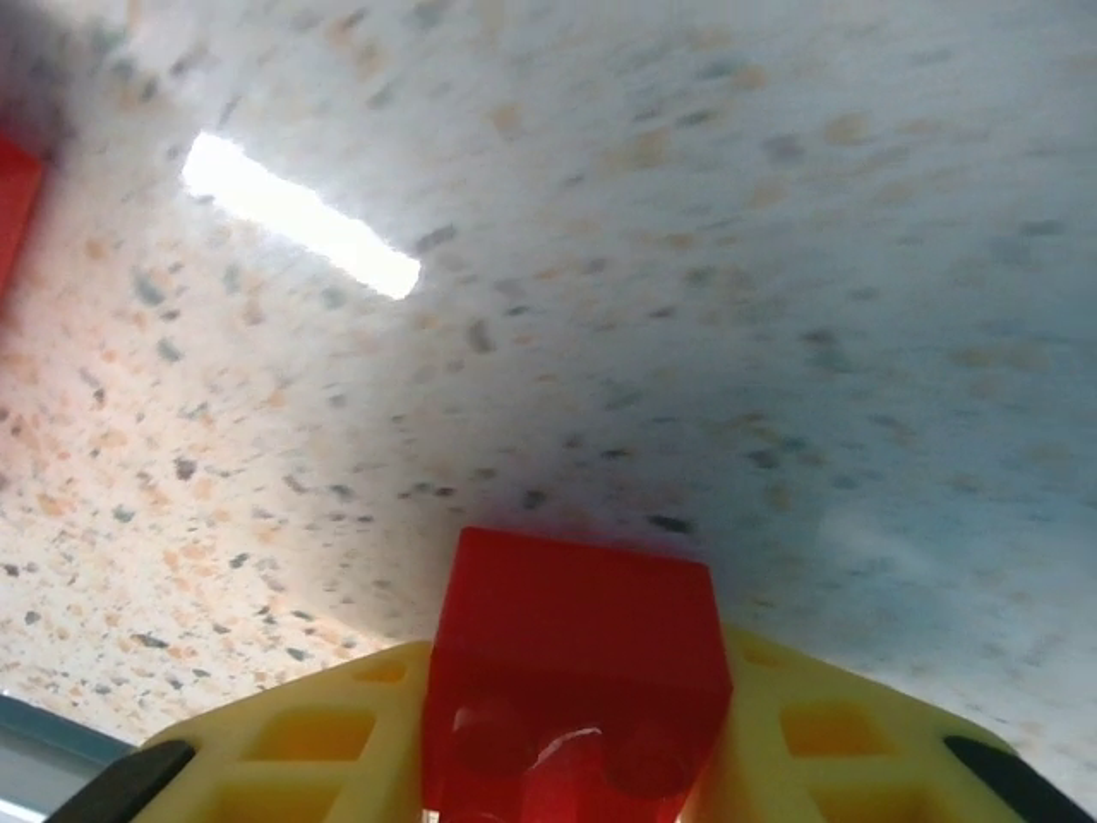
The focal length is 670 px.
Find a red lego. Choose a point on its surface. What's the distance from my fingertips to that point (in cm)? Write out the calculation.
Where the fingertips would meet: pixel (561, 667), depth ≈ 9.3 cm
Red lego: pixel (580, 686), depth ≈ 6.9 cm
Forward = object depth - fingertip depth = 6.9 - 9.3 = -2.4 cm
Right of the fingertips ≈ 0.2 cm
Down from the fingertips ≈ -0.7 cm
Straight-line distance = √(forward² + right² + down²) = √((-2.4)² + 0.2² + (-0.7)²) = 2.5 cm
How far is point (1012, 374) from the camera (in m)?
0.07
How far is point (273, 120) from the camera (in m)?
0.07
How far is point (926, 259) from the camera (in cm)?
6.6
